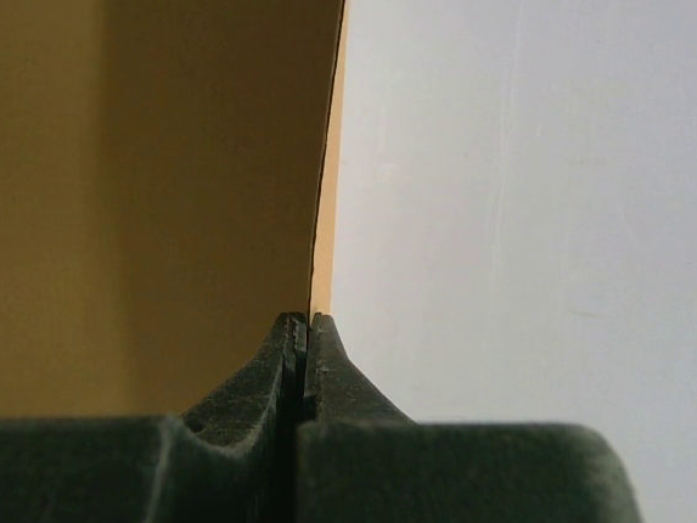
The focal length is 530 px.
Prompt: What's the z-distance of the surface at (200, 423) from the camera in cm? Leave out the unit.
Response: 7.3

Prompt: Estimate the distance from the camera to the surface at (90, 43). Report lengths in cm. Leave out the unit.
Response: 20.7

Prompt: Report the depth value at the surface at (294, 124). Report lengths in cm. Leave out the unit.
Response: 20.3

